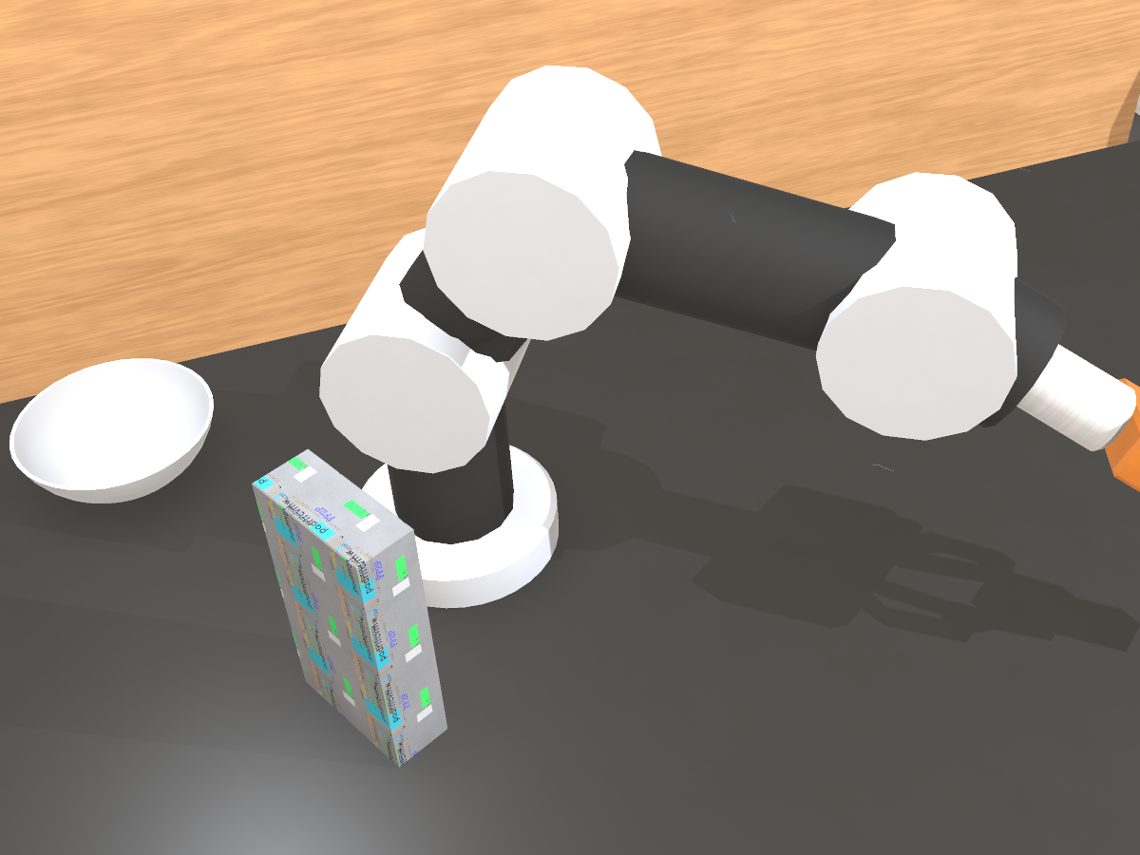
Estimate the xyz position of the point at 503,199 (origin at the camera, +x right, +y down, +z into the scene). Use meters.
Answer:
(-0.034, -0.117, 0.701)

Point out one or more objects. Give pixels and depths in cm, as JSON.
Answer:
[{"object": "bowl", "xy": [113, 429], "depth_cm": 106.6}]

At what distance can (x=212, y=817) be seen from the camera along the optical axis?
0.807m

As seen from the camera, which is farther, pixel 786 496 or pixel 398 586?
pixel 786 496

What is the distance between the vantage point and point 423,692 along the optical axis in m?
0.808

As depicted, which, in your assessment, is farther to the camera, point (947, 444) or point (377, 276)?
point (947, 444)

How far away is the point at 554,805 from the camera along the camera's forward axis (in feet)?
2.635

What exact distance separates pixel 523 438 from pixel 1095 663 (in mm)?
434

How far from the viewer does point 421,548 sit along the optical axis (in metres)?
0.916

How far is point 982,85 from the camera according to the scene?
1374mm

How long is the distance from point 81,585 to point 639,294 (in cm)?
46.3

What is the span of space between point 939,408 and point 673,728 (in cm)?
25.3

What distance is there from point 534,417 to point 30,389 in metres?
0.492

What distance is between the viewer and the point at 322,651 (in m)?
0.821

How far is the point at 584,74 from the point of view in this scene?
765 millimetres

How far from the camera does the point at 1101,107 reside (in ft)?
4.738

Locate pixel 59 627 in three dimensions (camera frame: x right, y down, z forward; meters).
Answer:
(-0.345, 0.135, 0.924)

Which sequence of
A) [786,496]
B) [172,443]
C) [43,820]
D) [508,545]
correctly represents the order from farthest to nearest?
[172,443]
[786,496]
[508,545]
[43,820]
